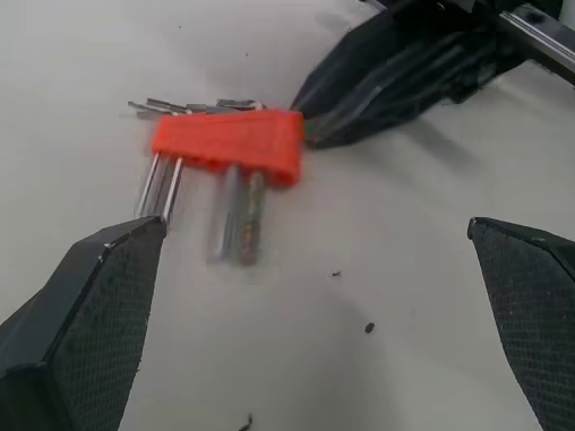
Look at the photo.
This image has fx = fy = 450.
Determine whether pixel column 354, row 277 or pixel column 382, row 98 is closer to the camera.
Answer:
pixel column 354, row 277
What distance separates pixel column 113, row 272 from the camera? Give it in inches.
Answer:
about 2.9 inches
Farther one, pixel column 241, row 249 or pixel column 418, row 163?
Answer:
pixel column 418, row 163
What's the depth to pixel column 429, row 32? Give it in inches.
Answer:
about 6.4 inches
